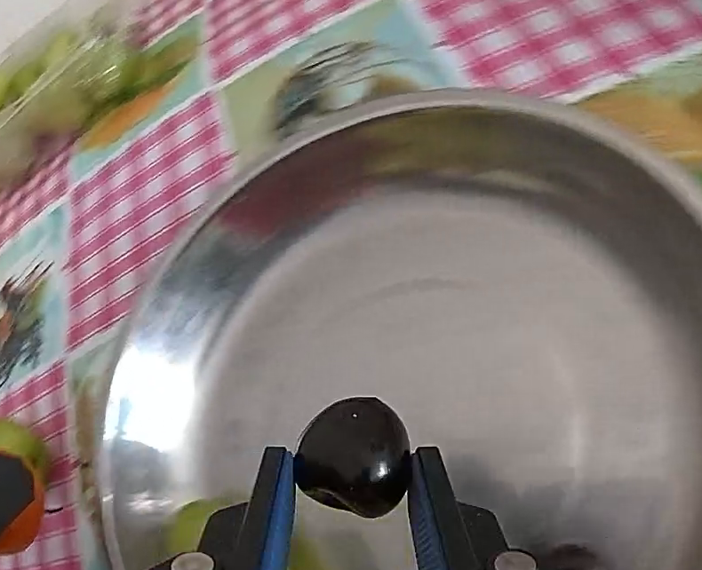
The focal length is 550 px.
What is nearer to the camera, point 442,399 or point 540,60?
point 442,399

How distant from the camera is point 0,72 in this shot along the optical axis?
0.380m

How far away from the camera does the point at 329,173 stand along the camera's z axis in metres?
0.210

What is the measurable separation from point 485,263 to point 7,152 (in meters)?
0.354

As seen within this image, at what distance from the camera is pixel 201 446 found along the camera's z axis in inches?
8.07

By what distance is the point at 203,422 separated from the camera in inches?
8.23

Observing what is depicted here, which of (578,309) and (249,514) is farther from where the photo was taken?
(578,309)

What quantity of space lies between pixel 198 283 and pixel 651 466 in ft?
0.585

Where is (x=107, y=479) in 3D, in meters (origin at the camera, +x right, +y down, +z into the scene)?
(-0.093, 0.073, 0.182)

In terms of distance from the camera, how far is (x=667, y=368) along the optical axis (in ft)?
0.477

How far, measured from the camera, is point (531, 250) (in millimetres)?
182

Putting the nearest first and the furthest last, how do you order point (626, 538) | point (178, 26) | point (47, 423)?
1. point (626, 538)
2. point (47, 423)
3. point (178, 26)

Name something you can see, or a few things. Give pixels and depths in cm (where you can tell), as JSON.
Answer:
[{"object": "green fruit", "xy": [197, 527]}, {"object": "bowl", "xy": [526, 265], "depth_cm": 18.1}, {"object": "dark plum", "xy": [353, 470], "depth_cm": 11.1}]

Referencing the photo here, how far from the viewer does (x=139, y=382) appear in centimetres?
20.3

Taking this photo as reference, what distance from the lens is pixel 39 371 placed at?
10.80 inches

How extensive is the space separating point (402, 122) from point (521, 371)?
0.098 metres

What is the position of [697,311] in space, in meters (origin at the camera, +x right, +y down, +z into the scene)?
(0.103, 0.006, 0.139)

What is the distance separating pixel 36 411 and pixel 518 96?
0.283 metres
